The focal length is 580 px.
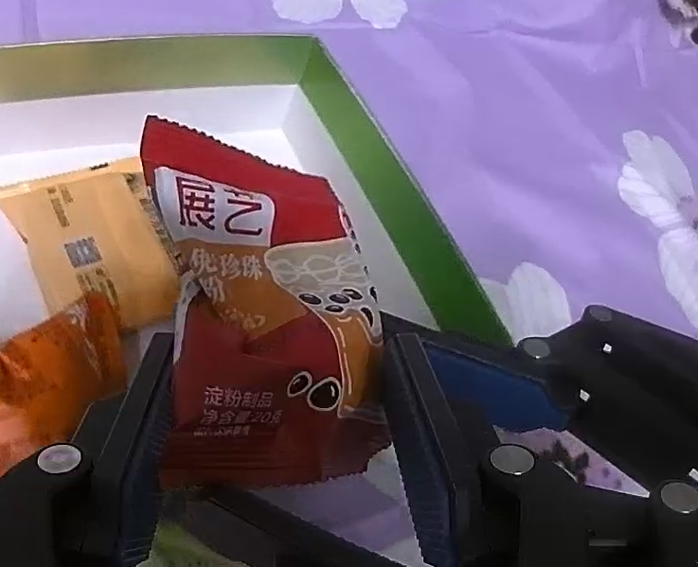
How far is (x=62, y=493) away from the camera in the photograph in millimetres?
70

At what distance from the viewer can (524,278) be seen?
0.338 metres

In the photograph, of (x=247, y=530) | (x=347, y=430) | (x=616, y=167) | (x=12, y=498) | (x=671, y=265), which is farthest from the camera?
(x=616, y=167)

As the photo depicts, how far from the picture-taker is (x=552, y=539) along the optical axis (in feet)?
0.225

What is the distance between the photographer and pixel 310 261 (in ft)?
0.433

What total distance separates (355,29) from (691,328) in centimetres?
34.9

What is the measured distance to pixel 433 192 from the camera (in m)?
0.355

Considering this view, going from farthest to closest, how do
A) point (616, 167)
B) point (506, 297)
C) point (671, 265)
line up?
1. point (616, 167)
2. point (671, 265)
3. point (506, 297)

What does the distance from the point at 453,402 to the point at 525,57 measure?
1.576 ft

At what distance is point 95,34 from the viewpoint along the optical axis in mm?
338

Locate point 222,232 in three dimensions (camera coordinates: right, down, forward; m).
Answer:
(-0.027, -0.011, 0.120)

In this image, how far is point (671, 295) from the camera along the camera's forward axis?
0.385 m

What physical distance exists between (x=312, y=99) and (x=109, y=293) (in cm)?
15.8

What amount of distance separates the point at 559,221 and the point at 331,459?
1.002 feet

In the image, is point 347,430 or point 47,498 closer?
point 47,498

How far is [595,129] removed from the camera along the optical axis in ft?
1.540

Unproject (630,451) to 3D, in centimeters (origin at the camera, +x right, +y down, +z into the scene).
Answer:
(6.3, 3.9, 11.7)

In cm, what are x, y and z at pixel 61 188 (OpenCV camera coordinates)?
(-12.7, -4.0, 23.4)

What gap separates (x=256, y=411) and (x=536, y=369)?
0.063 metres

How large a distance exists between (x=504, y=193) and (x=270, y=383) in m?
0.305

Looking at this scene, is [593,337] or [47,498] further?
[593,337]

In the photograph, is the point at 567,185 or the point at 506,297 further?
the point at 567,185

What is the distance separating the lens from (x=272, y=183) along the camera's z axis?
13.2 cm
